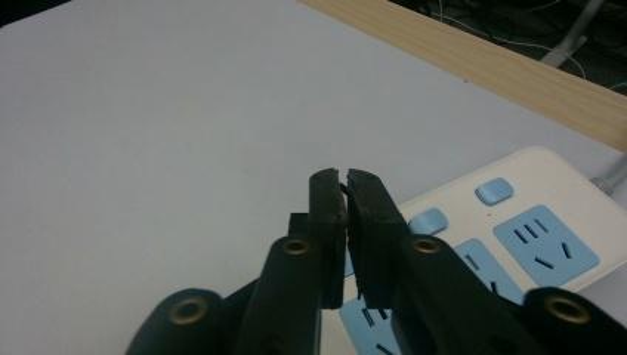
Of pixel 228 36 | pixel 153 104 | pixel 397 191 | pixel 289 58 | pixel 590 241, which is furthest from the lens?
pixel 228 36

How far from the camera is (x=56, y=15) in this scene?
1.171 feet

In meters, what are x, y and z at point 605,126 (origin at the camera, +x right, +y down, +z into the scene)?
(0.227, -0.039, 0.248)

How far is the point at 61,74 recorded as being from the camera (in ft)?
0.96

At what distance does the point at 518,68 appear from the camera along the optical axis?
0.29 m

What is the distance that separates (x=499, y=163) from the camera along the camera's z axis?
17.7 cm

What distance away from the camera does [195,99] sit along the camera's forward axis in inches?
10.38

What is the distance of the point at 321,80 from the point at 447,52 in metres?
0.13

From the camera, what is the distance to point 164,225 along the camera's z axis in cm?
19.8

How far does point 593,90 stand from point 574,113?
3.8cm

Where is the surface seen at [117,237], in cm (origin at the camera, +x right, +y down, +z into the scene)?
(-11.9, 3.7, 19.5)

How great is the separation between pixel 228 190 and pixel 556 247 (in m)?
0.18

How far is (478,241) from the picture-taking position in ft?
0.49

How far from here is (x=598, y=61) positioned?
1226mm

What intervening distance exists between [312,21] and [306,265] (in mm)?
313

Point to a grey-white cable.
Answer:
(611,176)

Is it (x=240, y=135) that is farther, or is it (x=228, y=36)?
(x=228, y=36)

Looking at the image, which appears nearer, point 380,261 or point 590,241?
point 380,261
